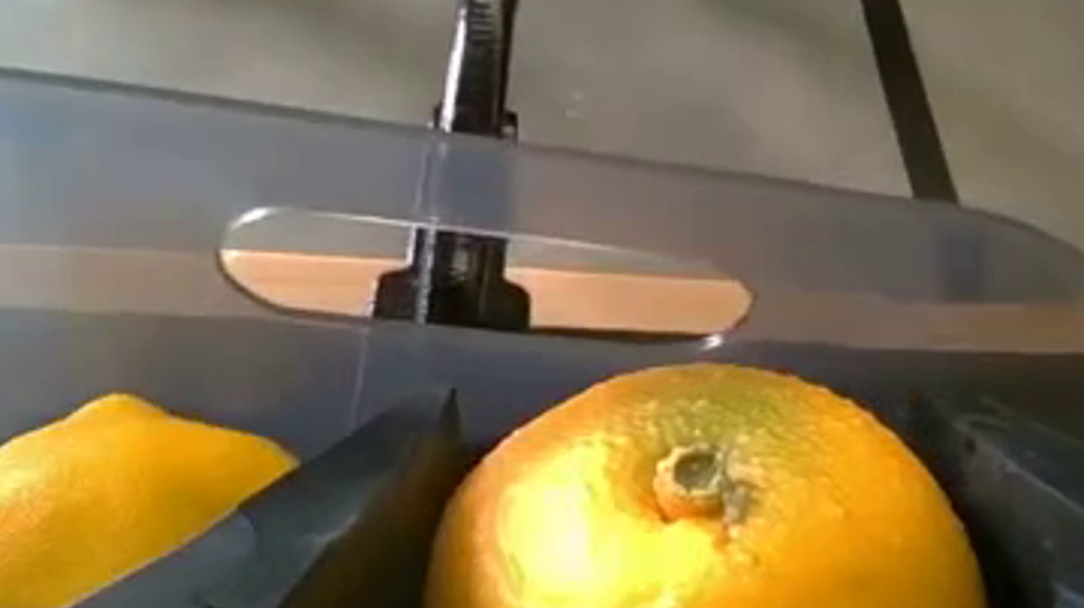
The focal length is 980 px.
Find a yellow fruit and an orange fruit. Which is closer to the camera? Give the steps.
Yellow fruit: at (79, 513), depth ≈ 9.8 cm
Orange fruit: at (688, 528), depth ≈ 7.2 cm
Comparison: 7.2 < 9.8
Closer to the camera: orange fruit
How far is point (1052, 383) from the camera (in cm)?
11.4
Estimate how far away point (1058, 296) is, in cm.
11.4
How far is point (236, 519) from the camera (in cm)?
7.2
